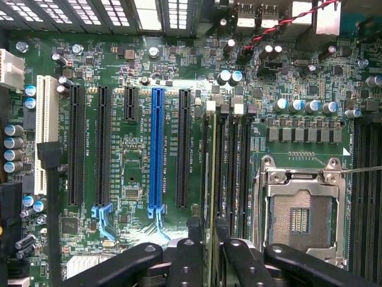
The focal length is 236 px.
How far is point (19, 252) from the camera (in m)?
0.171
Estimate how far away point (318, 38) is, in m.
0.168
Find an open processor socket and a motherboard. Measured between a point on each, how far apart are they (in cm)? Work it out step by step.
Open processor socket: at (298, 216), depth ≈ 18.9 cm
Motherboard: at (138, 155), depth ≈ 18.4 cm
Offset across the image ≈ 13.8 cm
Depth offset = 18.9 − 18.4 = 0.5 cm
Total distance = √(offset across the image² + depth offset²) = √(13.8² + 0.5²) = 13.8 cm
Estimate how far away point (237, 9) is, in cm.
17.0
